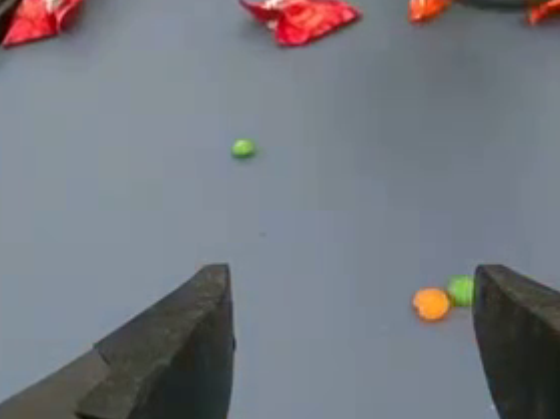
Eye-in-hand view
[request] Checking: how far is the point at column 516, row 217 from my camera right now?
[A] 34.8 centimetres [B] 67.5 centimetres [C] 130.7 centimetres [D] 18.0 centimetres
[reply] A
[request] the depth at the point at column 91, row 241?
[A] 24.3 centimetres [B] 35.2 centimetres
[reply] B
[request] What distance separates the point at column 314, row 195 from the camera?
[A] 36.8 centimetres [B] 93.5 centimetres [C] 58.7 centimetres
[reply] A
[request] Calculate the distance from the point at column 125, row 171 to the point at column 87, row 373.
[A] 15.4 centimetres [B] 33.4 centimetres
[reply] B
[request] Can you see whether the point at column 109, row 359 or the point at column 65, row 279 is farther from the camera?
[A] the point at column 109, row 359 [B] the point at column 65, row 279
[reply] B
[request] Which is closest to the camera between the point at column 87, row 373 and the point at column 125, row 171?
[A] the point at column 87, row 373 [B] the point at column 125, row 171
[reply] A
[request] Measure the point at column 109, row 359 to the point at column 65, row 279, straight line.
[A] 27.8 centimetres [B] 15.1 centimetres
[reply] A
[request] If I drew a straight line from the point at column 91, row 241 to the point at column 314, row 195, how long would it be?
[A] 12.4 centimetres [B] 3.0 centimetres [C] 6.1 centimetres
[reply] A
